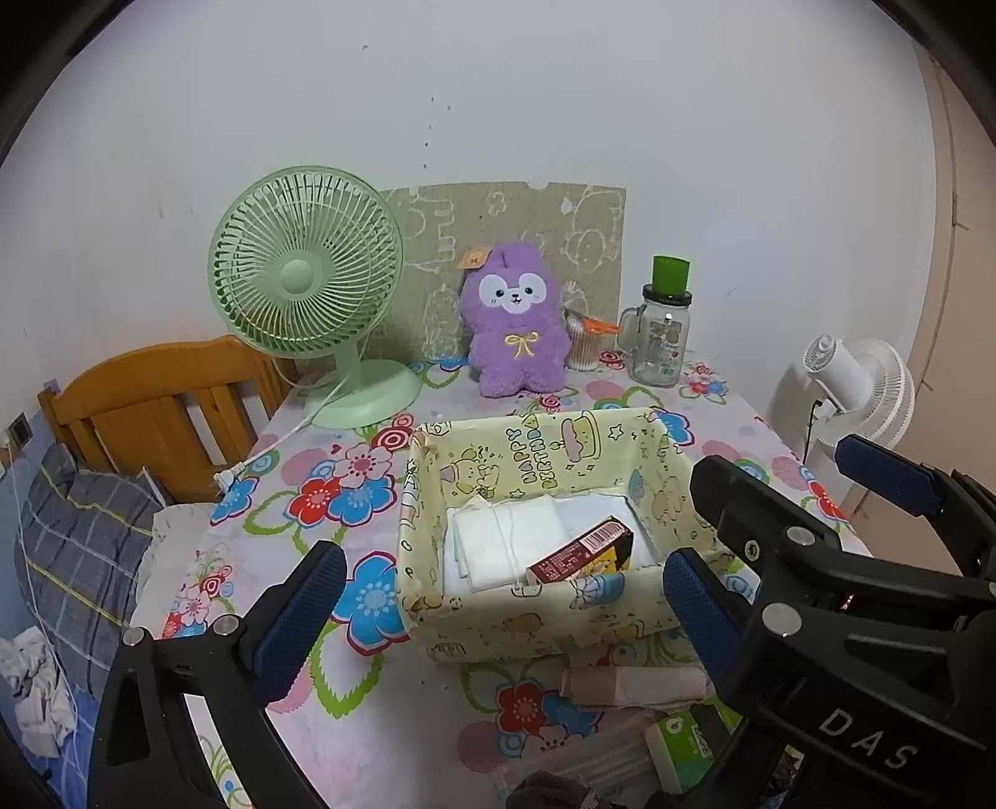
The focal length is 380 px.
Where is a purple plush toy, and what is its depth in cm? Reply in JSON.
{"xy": [516, 324], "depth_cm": 48.3}
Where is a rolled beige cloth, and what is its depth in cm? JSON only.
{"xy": [628, 681], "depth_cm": 20.0}
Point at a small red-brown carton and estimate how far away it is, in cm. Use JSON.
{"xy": [584, 550], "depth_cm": 23.9}
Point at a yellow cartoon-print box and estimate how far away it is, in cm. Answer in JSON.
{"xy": [516, 615], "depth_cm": 17.3}
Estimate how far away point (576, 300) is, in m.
0.593
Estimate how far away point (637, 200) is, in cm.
49.9
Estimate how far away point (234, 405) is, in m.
0.594
